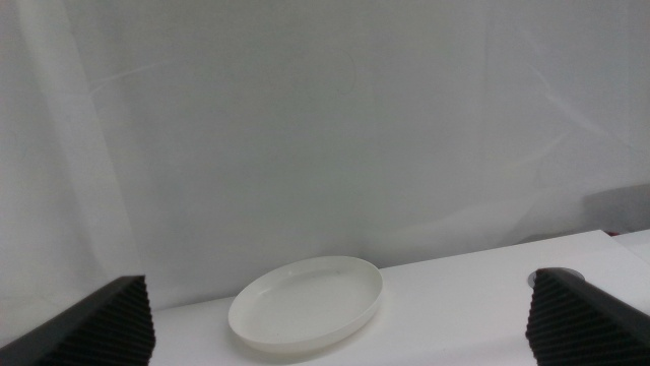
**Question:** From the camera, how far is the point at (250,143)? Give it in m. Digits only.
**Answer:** 0.576

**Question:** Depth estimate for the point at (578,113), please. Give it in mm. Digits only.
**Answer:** 601

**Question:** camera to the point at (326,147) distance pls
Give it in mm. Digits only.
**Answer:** 582

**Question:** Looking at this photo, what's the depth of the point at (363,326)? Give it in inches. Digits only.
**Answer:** 19.0

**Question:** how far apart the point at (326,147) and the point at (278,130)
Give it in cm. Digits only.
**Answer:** 6.4

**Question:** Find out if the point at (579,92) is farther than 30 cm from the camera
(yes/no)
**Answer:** Yes.

